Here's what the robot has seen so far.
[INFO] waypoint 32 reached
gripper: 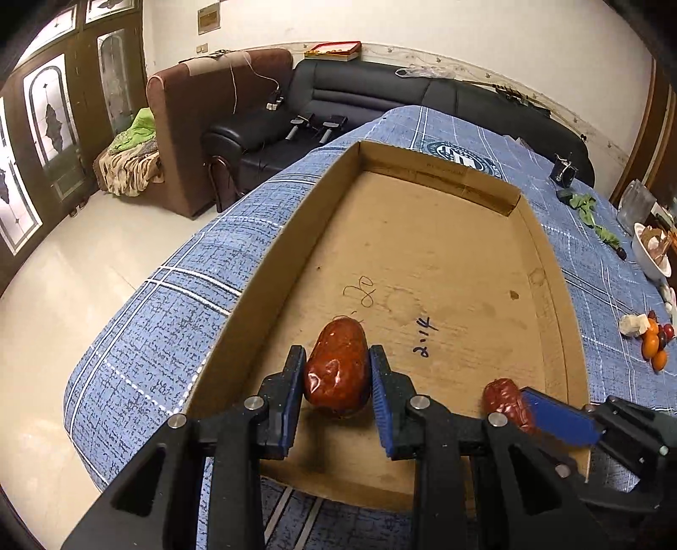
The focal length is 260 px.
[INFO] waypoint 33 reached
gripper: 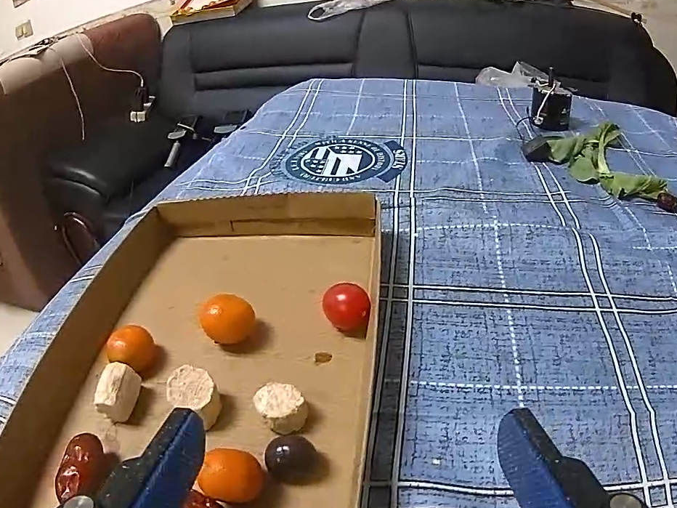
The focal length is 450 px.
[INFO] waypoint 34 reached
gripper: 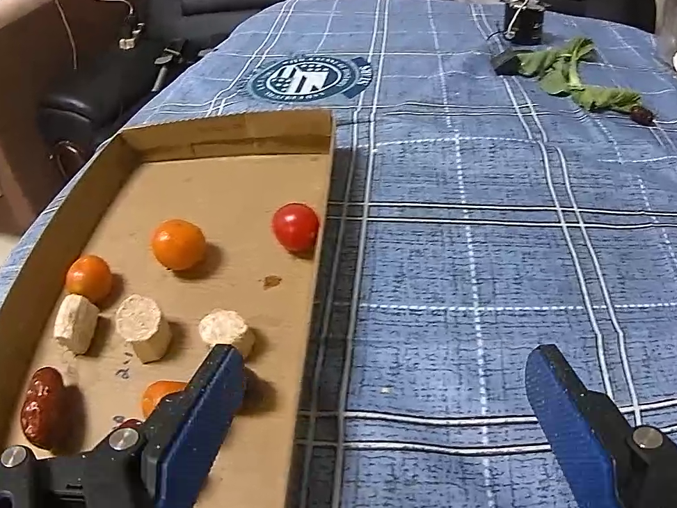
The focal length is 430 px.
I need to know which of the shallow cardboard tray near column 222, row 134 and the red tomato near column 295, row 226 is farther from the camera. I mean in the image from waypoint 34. The shallow cardboard tray is further.
